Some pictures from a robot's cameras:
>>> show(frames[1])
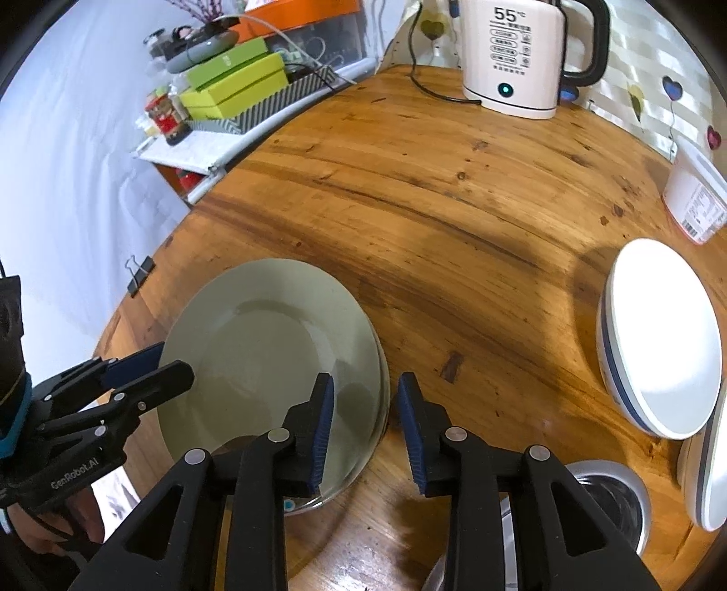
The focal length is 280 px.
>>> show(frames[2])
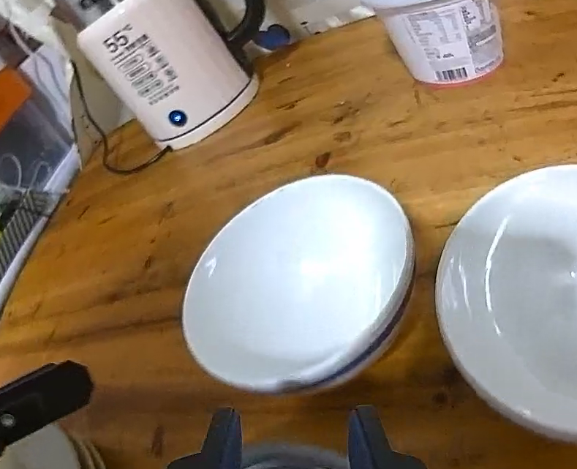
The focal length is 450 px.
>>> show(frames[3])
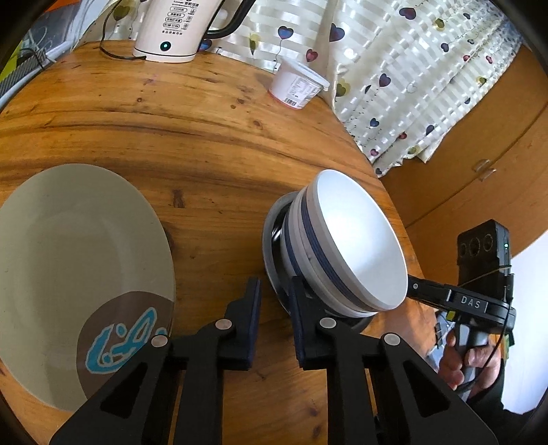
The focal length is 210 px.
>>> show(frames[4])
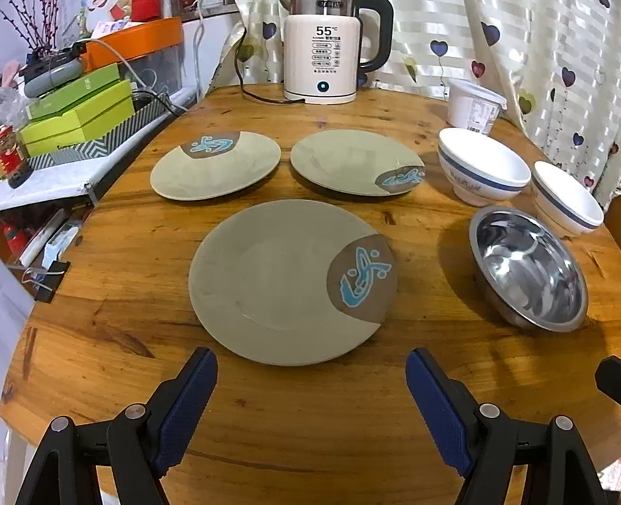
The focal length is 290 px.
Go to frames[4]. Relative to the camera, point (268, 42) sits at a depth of 544mm.
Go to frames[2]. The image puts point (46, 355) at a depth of 365mm.
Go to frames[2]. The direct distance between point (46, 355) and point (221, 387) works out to 222mm.
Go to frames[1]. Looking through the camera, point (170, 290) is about 232mm away.
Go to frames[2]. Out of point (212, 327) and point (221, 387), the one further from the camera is point (221, 387).
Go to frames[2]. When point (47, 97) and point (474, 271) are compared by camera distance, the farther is point (47, 97).
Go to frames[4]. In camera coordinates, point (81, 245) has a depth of 239mm.
